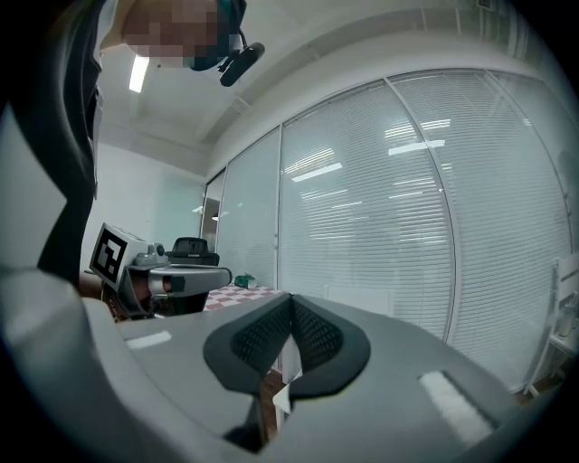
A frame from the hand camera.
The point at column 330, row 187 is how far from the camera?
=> 86.3 centimeters
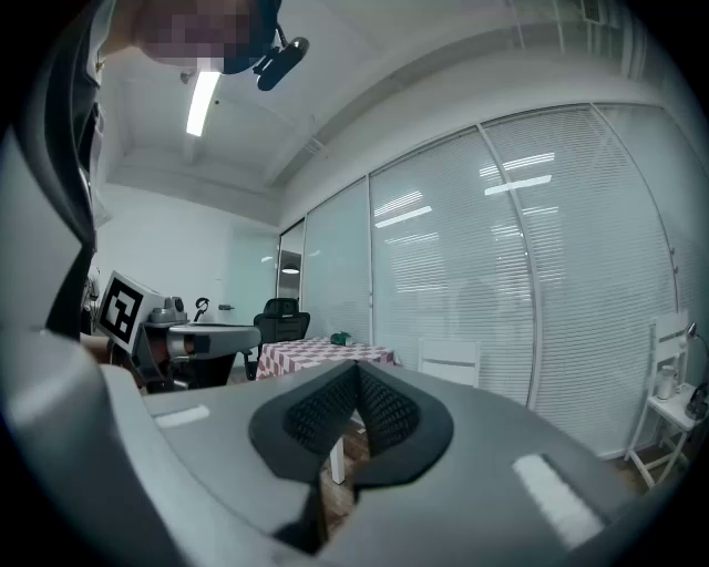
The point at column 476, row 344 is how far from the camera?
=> 75.1 centimeters
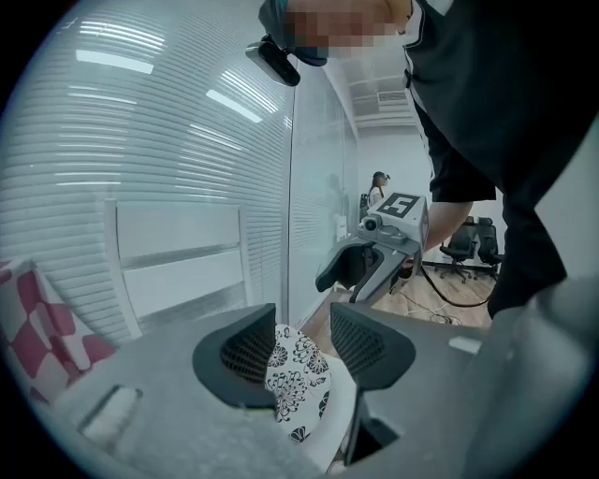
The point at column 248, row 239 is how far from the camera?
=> 54.3 centimeters
